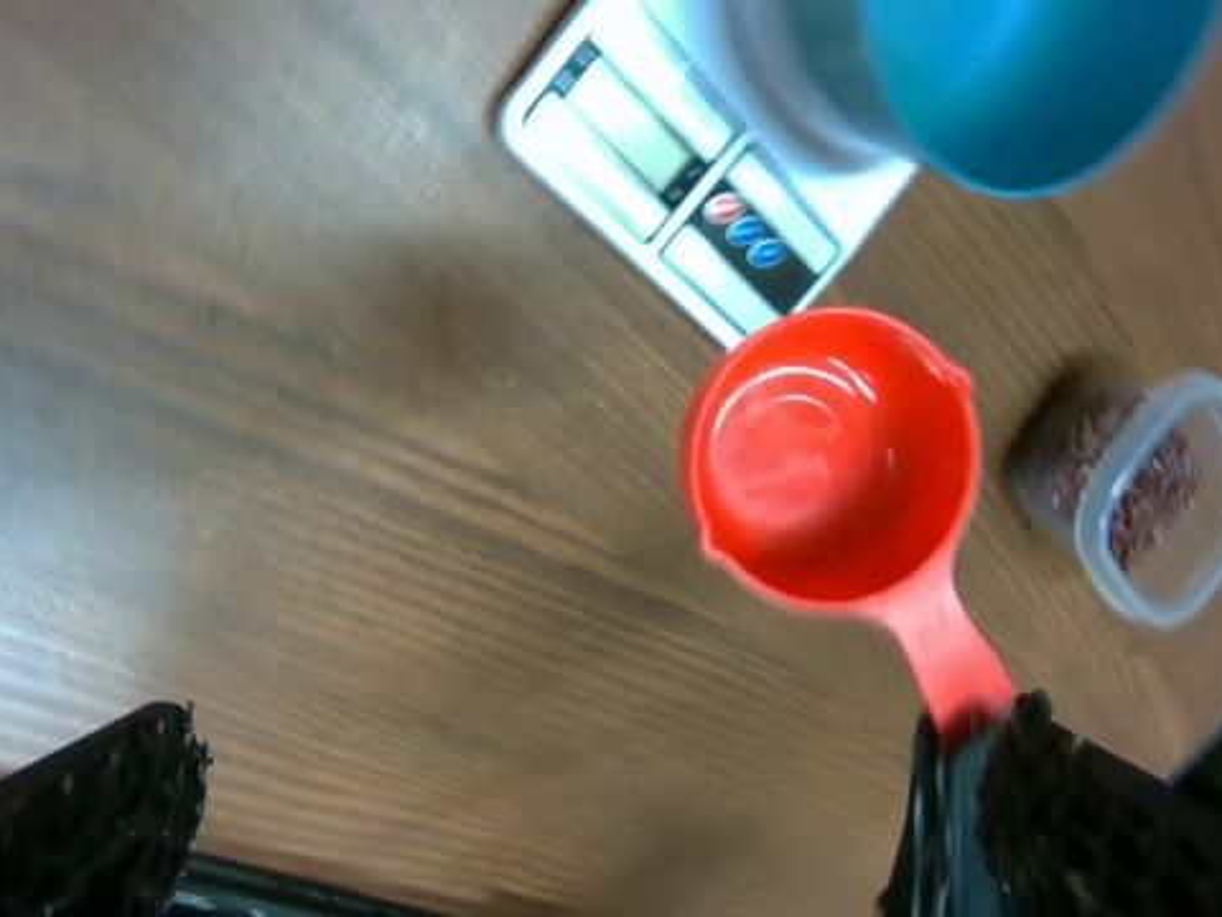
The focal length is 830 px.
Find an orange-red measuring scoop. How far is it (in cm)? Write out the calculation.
Position in the image: (833, 444)
Endpoints: (703, 549), (970, 509)
Apparent size = √((970 - 703)² + (549 - 509)²) = 270 px
True size ≈ 5.9 cm
Distance from the camera = focal length × true size / apparent size = 830 × 5.9 / 270 = 18.1 cm
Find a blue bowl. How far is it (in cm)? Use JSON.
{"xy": [1014, 90], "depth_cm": 31.8}
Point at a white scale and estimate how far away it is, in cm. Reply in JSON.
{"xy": [673, 128], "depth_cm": 30.0}
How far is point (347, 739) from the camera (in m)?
0.355
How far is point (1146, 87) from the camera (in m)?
0.289
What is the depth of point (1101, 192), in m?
0.441
